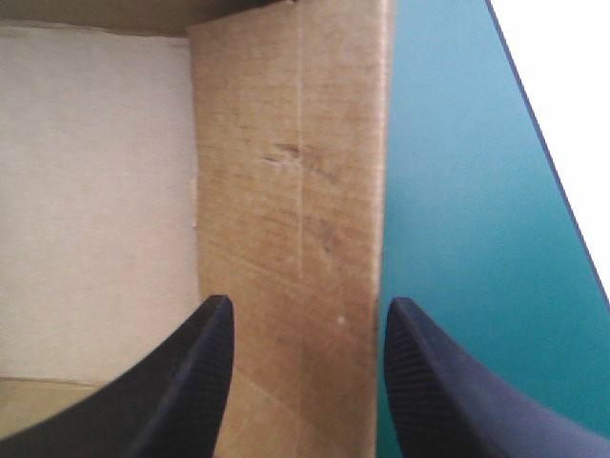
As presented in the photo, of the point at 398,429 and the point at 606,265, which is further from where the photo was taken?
the point at 606,265

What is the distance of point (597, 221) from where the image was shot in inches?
8.97

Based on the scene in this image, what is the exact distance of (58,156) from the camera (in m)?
0.23

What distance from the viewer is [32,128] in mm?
228

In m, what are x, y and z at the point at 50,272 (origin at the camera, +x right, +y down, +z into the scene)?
(-0.127, 0.033, 0.239)

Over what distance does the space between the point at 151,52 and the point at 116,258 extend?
101mm

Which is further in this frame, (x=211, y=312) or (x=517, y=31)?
(x=517, y=31)

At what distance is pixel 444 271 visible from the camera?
233 millimetres

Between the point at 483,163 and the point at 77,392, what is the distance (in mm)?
231

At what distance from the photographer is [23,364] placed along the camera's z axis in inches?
9.58

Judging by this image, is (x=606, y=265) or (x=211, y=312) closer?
(x=211, y=312)

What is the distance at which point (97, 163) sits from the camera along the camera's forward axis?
23.0 cm

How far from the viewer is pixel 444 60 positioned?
219 mm

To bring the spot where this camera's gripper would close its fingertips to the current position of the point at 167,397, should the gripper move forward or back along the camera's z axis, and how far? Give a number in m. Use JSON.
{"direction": "back", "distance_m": 0.048}

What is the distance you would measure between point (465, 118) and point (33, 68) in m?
0.20

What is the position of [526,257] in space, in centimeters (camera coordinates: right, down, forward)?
(10.8, 2.4, 23.1)

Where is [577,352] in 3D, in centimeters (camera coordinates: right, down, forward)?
(13.6, 7.2, 23.6)

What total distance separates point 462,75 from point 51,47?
19.1 centimetres

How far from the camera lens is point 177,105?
22.4 centimetres

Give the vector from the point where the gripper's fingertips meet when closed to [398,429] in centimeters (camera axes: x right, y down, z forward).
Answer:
(2.0, 1.8, -1.6)

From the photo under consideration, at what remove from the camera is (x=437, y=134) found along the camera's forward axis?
0.22 meters

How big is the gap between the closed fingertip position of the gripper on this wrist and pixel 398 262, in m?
0.12

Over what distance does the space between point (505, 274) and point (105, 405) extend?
0.21 m

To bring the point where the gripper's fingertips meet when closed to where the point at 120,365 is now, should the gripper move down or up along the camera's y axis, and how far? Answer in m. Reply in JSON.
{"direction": "down", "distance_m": 0.048}

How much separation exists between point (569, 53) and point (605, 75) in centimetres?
2.0
